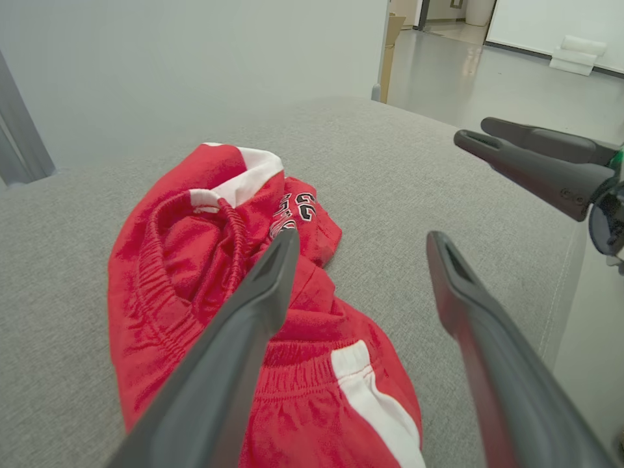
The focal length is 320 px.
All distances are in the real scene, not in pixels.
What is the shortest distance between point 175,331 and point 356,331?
94 mm

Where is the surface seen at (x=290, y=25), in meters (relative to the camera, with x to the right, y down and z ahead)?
(-0.055, -0.525, 0.786)

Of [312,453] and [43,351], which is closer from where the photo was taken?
[312,453]

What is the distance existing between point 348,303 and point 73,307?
18.0cm

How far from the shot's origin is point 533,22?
2.763 metres

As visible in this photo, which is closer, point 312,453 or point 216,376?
point 216,376

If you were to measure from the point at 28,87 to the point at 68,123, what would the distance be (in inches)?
2.97

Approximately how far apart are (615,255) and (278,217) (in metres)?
0.200

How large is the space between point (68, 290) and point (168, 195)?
98 millimetres

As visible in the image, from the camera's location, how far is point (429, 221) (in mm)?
314

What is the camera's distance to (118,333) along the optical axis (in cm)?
15.4

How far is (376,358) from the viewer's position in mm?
168

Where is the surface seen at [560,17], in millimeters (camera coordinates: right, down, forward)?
(2335, -2058, 2583)

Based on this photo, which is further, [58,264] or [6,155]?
[6,155]

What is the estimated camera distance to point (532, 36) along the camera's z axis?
111.43 inches

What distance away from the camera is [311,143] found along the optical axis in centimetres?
43.9

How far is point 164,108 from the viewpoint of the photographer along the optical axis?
0.688 m

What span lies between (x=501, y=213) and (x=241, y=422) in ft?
1.194

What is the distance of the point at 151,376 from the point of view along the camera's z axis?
14.0cm

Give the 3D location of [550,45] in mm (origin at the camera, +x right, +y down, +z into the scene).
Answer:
(2358, -1879, 2765)

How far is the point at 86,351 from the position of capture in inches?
7.81

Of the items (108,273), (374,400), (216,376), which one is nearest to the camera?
(216,376)

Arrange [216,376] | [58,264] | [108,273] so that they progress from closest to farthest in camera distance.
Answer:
1. [216,376]
2. [108,273]
3. [58,264]
